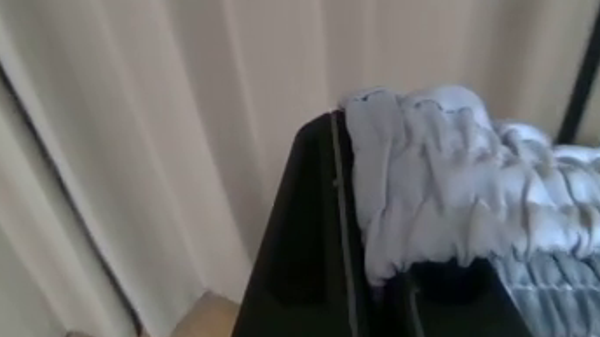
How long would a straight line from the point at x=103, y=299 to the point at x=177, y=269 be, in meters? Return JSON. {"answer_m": 0.134}
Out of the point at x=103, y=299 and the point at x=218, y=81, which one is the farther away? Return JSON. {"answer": "point at x=103, y=299"}
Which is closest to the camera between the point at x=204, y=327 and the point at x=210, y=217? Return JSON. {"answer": "point at x=210, y=217"}
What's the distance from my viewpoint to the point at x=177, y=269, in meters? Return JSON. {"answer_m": 1.053}
